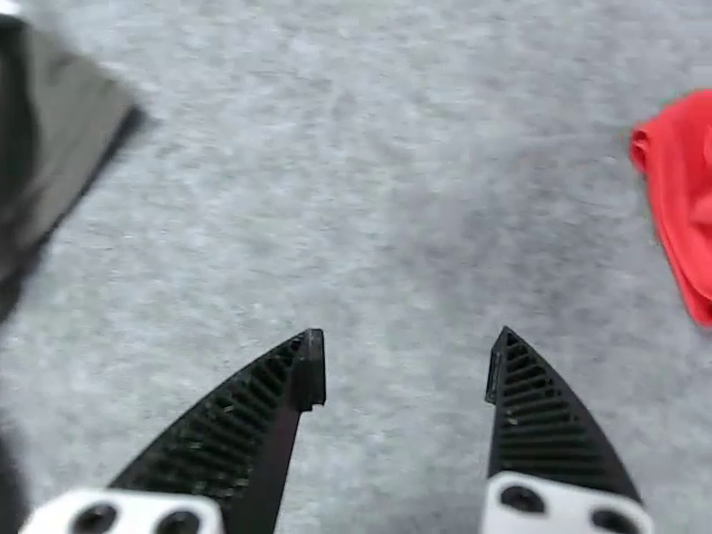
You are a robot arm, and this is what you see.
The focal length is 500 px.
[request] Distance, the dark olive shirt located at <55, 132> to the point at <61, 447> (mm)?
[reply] They're about 133 millimetres apart.
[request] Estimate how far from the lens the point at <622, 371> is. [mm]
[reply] Maybe 224 millimetres.
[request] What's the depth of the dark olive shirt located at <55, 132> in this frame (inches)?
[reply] About 8.5 inches.
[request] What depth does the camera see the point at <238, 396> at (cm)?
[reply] Estimated at 10.5 centimetres.
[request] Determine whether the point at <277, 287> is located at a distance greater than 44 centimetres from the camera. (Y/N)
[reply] N
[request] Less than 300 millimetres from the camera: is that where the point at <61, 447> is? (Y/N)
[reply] Y
